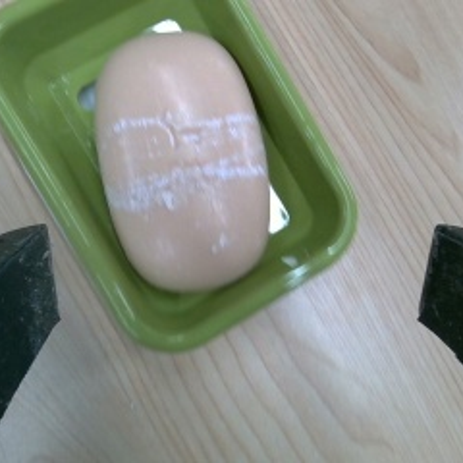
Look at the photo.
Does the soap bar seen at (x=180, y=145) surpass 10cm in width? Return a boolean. false
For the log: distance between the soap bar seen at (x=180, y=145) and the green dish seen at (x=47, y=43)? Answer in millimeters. 68mm
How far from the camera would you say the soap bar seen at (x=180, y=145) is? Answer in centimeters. 12.6cm
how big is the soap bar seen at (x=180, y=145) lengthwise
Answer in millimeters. 84mm
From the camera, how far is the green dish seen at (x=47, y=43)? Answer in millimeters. 149mm
